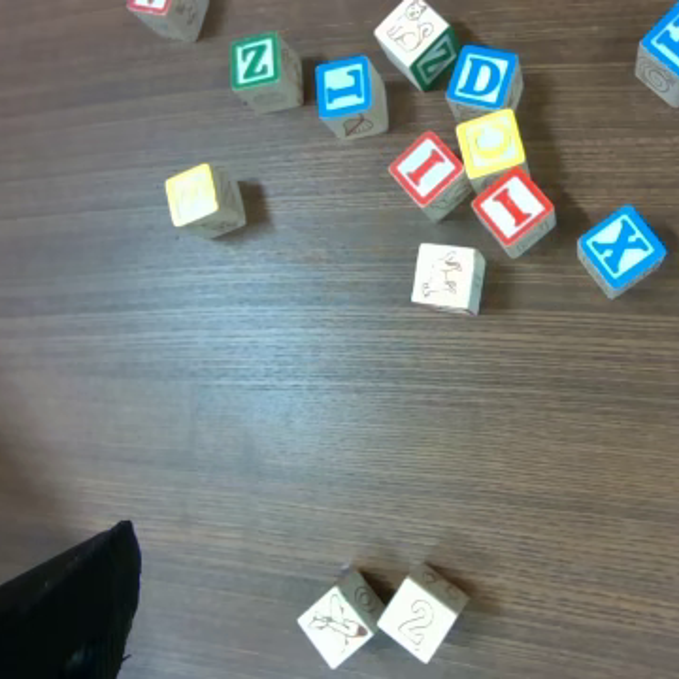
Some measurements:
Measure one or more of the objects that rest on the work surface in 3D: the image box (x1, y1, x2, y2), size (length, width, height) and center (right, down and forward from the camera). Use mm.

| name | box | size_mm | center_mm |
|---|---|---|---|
| wooden letter block | [379, 564, 468, 664] | [31, 30, 30] | [43, 134, 302] |
| wooden letter block | [473, 168, 556, 258] | [32, 31, 31] | [89, -61, 301] |
| wooden letter block | [298, 570, 383, 670] | [32, 31, 30] | [4, 141, 317] |
| wooden letter block | [411, 243, 485, 315] | [32, 31, 30] | [58, -29, 311] |
| wooden letter block | [447, 45, 524, 121] | [33, 31, 31] | [77, -128, 312] |
| wooden letter block | [389, 132, 472, 223] | [33, 30, 31] | [50, -83, 319] |
| wooden letter block | [315, 55, 389, 140] | [33, 32, 31] | [10, -131, 340] |
| wooden letter block | [230, 32, 304, 113] | [32, 31, 31] | [-38, -152, 362] |
| wooden letter block | [166, 164, 245, 238] | [33, 33, 30] | [-74, -78, 370] |

